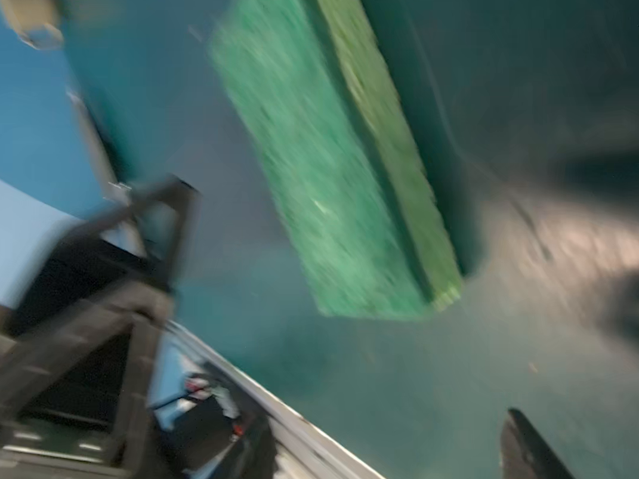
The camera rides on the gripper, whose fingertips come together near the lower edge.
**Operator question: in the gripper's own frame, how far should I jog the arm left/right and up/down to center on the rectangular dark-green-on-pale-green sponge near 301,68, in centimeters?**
Go 2.6 cm to the left and 6.9 cm up.

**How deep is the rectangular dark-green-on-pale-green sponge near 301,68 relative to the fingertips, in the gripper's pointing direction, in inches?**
Roughly 3.0 in.

